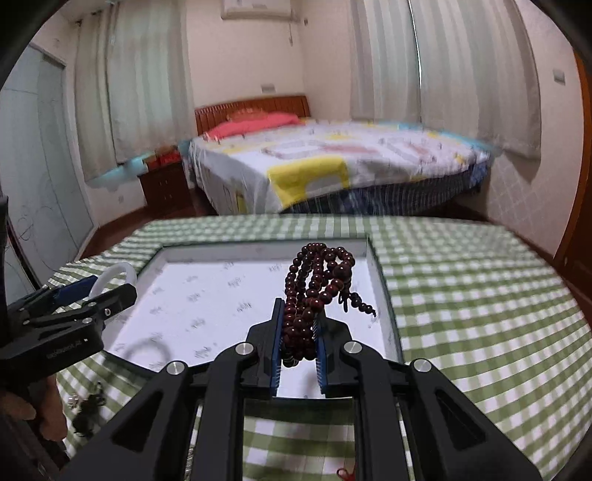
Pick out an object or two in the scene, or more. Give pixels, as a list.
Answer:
- dark red bead string [314,292]

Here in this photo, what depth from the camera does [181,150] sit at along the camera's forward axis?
1.959 m

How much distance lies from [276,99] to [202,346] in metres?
2.787

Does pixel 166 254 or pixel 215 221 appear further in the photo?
pixel 215 221

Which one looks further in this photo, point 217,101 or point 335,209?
point 217,101

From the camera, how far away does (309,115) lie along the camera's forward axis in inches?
99.84

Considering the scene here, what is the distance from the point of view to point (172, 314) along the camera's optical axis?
0.816ft

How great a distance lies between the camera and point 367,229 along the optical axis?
1.338ft

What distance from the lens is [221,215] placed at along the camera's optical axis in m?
1.151

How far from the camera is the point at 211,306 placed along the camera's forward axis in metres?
0.258

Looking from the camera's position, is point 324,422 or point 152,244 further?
point 152,244

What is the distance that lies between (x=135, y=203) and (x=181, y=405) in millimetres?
2689

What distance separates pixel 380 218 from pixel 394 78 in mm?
1594

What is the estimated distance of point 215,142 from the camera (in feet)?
5.150

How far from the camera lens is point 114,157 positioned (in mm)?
1558

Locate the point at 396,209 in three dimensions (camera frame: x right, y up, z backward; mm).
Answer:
(340, 137, -737)

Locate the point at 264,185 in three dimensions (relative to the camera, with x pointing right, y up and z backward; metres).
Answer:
(-0.079, 0.145, -0.500)

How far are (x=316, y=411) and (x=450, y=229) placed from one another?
1.321 ft
